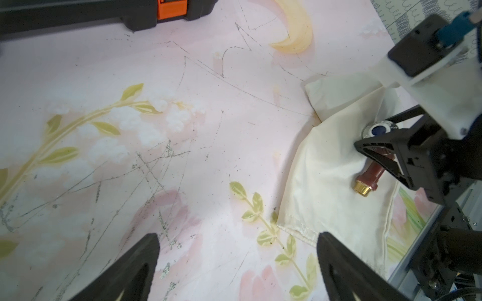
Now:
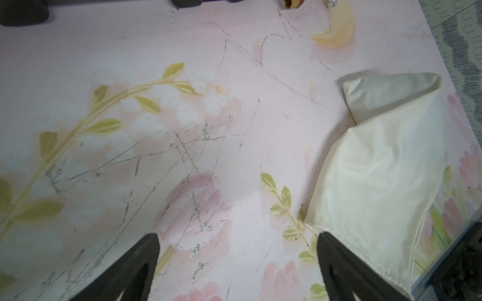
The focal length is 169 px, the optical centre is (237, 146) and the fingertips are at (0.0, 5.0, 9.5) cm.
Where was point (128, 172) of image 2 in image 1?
[88, 199]
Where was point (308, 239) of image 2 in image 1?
[283, 241]
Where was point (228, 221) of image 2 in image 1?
[199, 235]
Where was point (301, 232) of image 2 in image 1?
[276, 235]
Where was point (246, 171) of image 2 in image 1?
[214, 182]
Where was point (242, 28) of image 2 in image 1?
[201, 44]
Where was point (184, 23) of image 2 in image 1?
[140, 45]
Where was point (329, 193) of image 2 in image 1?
[298, 192]
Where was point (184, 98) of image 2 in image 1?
[144, 118]
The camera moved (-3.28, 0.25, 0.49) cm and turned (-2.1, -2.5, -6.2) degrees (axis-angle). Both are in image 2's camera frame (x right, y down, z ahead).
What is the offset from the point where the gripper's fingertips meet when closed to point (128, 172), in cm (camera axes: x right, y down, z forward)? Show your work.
In image 1: (88, 199)
Lens distortion: small
With the camera's turn undone = (88, 199) rotated by (2.1, 2.5, 6.2) degrees = (98, 175)
Disparity in x = 98 - 128 = -30 px
Pixels from centre = 98 - 237 = -139 px
Depth = (focal length * move right - pixels from centre * move ahead) / disparity = (169 * (-3.28) - (-139) * 0.49) / (-30) = (-554.32 - (-68.11)) / (-30) = -486.21 / (-30) = 16.2 cm
Right of the camera ~ -10.5 cm
Down from the camera ~ 2.3 cm
Offset = (right, down, depth) - fingertips = (-10.5, 2.3, 16.2) - (0.0, 5.0, 9.5) = (-10.5, -2.7, 6.7) cm
Is that point where the fingertips would close? no
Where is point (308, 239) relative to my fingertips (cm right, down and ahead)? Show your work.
In image 1: (283, 241)
Lens distortion: small
With the camera's turn undone = (283, 241) rotated by (2.1, 2.5, 6.2) degrees = (280, 239)
Disparity in x = 280 - 308 = -28 px
Pixels from centre = 280 - 237 = 43 px
Depth = (focal length * move right - pixels from centre * move ahead) / disparity = (169 * (-3.28) - 43 * 0.49) / (-28) = (-554.32 - 21.07) / (-28) = -575.39 / (-28) = 20.5 cm
Right of the camera ~ 8.5 cm
Down from the camera ~ 10.5 cm
Offset = (right, down, depth) - fingertips = (8.5, 10.5, 20.5) - (0.0, 5.0, 9.5) = (8.5, 5.5, 11.0) cm
Is that point where the fingertips would close? no
